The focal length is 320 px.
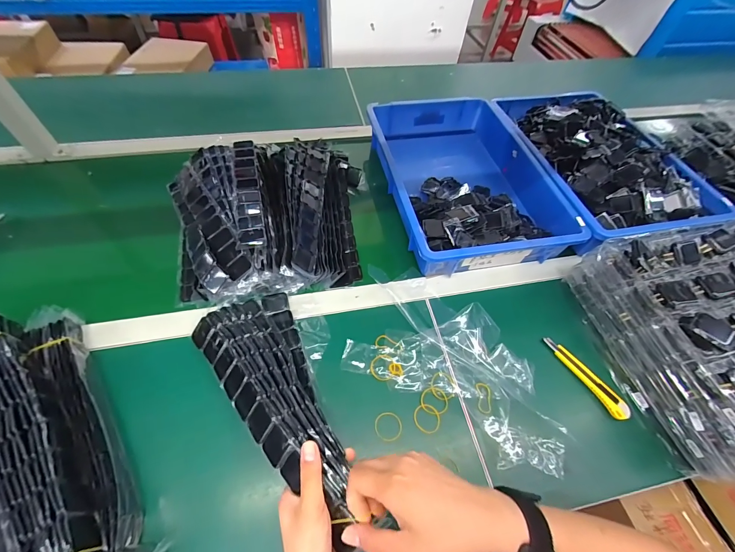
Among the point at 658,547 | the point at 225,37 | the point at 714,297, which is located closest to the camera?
the point at 658,547

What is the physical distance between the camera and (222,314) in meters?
0.46

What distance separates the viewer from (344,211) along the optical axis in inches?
24.02

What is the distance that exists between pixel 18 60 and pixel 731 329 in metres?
2.11

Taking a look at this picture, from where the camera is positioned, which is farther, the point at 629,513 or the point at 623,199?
the point at 629,513

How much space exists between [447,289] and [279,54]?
1.32 metres

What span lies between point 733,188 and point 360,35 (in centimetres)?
120.4

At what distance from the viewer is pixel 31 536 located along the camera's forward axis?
0.27 metres

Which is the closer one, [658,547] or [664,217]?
[658,547]

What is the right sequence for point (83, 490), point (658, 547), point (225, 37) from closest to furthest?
point (658, 547), point (83, 490), point (225, 37)

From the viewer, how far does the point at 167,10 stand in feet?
3.85

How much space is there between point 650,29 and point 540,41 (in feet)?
1.50

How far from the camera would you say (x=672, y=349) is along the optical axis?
39.2 cm

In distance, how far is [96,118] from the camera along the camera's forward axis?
0.74 m

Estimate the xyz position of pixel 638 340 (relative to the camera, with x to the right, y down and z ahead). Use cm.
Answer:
(36.0, 8.6, 43.0)

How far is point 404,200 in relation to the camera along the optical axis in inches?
21.63

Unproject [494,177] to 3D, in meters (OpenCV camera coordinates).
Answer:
(0.279, -0.218, 0.714)

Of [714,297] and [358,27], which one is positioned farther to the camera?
[358,27]

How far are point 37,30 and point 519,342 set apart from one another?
6.821 feet

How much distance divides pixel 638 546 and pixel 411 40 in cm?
153.5

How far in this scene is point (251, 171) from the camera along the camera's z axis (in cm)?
60.0

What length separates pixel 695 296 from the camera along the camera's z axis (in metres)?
0.42

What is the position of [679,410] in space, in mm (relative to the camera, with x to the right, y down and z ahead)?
(374, 162, 389)
